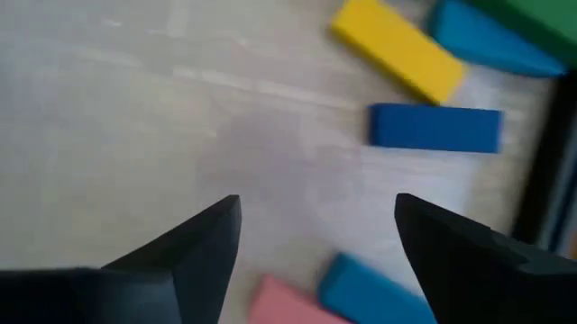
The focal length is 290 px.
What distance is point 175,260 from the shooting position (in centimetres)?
6.2

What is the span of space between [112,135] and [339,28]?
139 mm

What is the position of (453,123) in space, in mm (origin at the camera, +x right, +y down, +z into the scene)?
(93, -22, 164)

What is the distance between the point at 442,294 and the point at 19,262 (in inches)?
8.72

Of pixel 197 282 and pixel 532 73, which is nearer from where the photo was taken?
pixel 197 282

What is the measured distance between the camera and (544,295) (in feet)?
0.17

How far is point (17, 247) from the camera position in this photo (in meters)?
0.17

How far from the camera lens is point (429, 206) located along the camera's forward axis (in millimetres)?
90

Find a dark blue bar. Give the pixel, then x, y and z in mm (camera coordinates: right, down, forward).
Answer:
(435, 128), at (82, -19, 163)

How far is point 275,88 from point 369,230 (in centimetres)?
10.2

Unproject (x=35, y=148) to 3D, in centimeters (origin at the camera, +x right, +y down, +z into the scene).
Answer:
(-14.3, -0.8, 16.6)

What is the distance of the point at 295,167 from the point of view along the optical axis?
0.17m

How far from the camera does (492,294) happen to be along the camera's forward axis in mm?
62

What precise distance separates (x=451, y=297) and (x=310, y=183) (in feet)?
0.35

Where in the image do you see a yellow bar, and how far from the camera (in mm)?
(395, 49), 155 mm

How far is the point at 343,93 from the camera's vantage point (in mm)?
171

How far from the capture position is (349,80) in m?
0.17

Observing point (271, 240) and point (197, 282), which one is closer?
point (197, 282)
